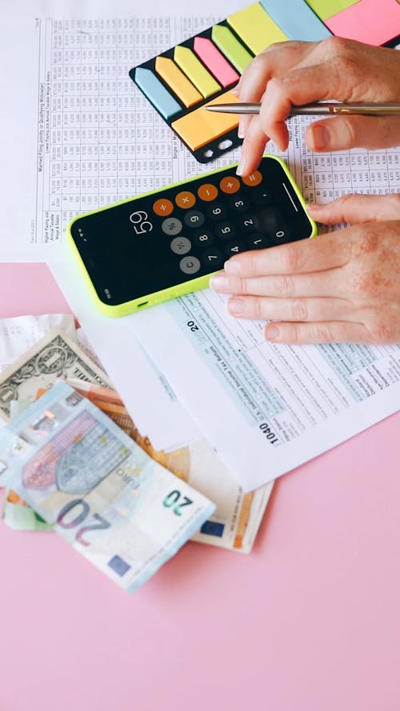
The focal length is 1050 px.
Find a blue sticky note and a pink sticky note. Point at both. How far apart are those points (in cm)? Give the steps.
Blue sticky note: at (156, 93), depth ≈ 64.0 cm
Pink sticky note: at (215, 61), depth ≈ 64.3 cm
Offset in the image plane ≈ 4.1 cm
Depth offset = 64.3 − 64.0 = 0.3 cm
Total distance = √(offset in the image plane² + depth offset²) = √(4.1² + 0.3²) = 4.1 cm
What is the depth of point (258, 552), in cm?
54.6
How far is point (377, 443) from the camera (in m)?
0.568
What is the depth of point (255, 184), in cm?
61.2
